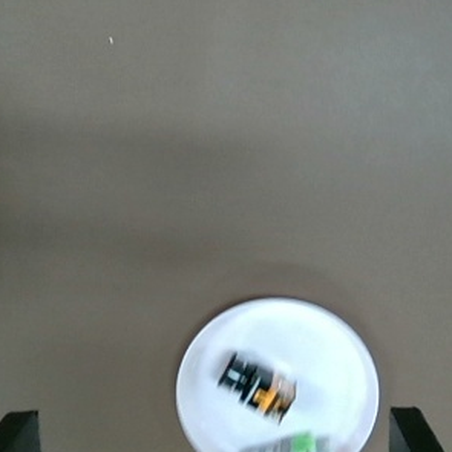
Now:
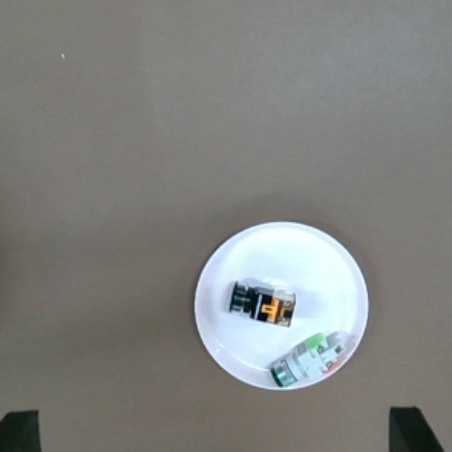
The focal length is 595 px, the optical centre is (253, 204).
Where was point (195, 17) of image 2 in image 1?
[277, 40]
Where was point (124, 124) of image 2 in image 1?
[160, 138]
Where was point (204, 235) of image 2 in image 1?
[214, 288]
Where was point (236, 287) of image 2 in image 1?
[234, 359]
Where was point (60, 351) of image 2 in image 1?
[16, 366]
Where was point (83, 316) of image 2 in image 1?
[52, 335]
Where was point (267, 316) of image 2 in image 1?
[258, 405]
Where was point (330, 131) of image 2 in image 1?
[392, 215]
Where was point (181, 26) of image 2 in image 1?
[258, 46]
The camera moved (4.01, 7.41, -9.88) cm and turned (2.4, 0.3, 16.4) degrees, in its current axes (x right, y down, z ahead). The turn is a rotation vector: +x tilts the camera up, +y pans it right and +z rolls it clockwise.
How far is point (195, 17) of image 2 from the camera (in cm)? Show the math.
Same point in image 1: (277, 40)
Lens distortion: small
With the camera's turn undone = (277, 40) rotated by (-2.4, -0.3, -16.4) degrees = (230, 67)
Shift in y = 67 - 17 = 50 px
Pixels from centre = 67 - 204 = -137 px
Depth = (focal length * move down - pixels from centre * move ahead) / shift = (595 * 7.41 - (-137) * (-9.88)) / 50 = (4408.95 - 1353.56) / 50 = 3055.39 / 50 = 61.1 cm
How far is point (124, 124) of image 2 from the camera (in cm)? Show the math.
Same point in image 1: (160, 138)
Lens distortion: small
With the camera's turn undone = (160, 138) rotated by (-2.4, -0.3, -16.4) degrees = (146, 192)
Shift in y = 192 - 124 = 68 px
Pixels from centre = 192 - 204 = -12 px
Depth = (focal length * move down - pixels from centre * move ahead) / shift = (595 * 7.41 - (-12) * (-9.88)) / 68 = (4408.95 - 118.56) / 68 = 4290.39 / 68 = 63.1 cm
